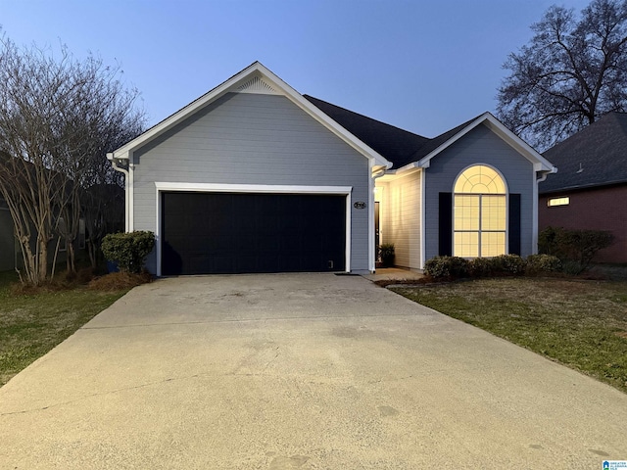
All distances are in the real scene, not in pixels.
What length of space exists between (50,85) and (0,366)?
7.15m

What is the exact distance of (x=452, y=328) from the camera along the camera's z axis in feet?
18.0

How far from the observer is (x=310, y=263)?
11164mm

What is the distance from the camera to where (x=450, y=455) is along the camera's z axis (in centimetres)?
241

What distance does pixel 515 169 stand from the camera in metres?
12.1

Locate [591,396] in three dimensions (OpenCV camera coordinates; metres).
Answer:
(2.22, 1.29, 3.29)

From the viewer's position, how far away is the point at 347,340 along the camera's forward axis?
16.1ft

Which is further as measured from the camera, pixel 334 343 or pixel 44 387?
pixel 334 343

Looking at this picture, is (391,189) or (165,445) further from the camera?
(391,189)

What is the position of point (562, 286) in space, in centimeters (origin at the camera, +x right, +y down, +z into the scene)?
(565, 116, 930)

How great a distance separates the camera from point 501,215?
1205 centimetres

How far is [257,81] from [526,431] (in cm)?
1014

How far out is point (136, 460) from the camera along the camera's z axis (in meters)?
2.36

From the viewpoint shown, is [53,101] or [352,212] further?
[352,212]

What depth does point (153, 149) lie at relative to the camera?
10.3 metres

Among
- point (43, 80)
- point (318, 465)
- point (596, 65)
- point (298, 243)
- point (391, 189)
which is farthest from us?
point (596, 65)

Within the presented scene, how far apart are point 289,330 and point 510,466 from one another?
133 inches

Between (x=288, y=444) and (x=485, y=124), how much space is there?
37.6 feet

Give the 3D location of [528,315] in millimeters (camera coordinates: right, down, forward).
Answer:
(3333, 1253, 6363)

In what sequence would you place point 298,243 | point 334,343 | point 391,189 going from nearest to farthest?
point 334,343 < point 298,243 < point 391,189

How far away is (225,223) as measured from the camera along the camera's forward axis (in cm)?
1073

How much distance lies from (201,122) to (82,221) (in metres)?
12.0

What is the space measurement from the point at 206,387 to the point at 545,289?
807 centimetres
